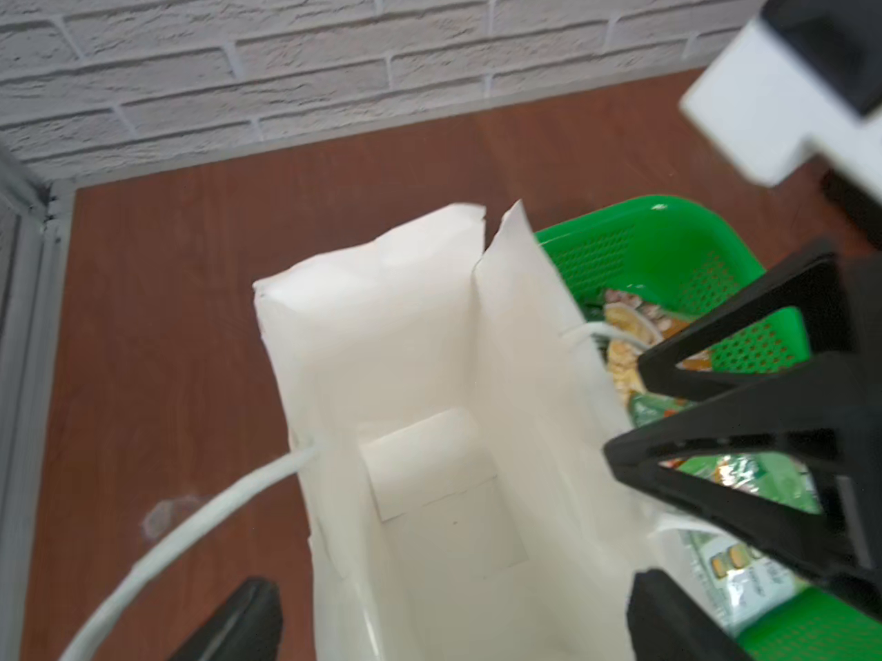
Tell me the sideways distance I'd have to cover to line up with the green basket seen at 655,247. Report lengths in mm.
189 to the right
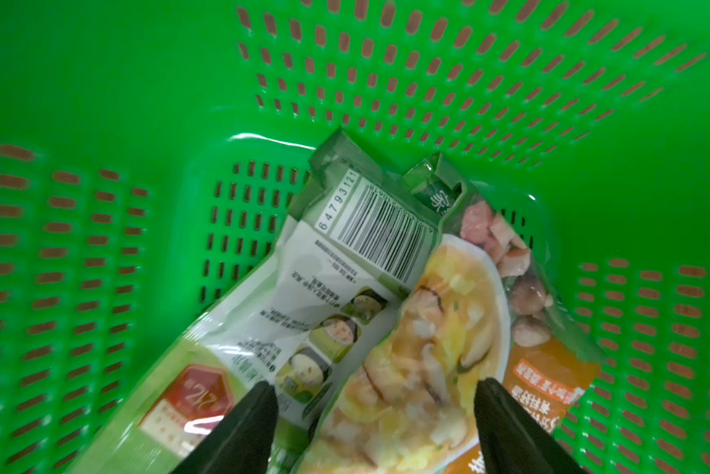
Tell me the sideways distance I'd have to cover to line up with the packet seen at 365,221. Report lengths in mm.
7 to the left
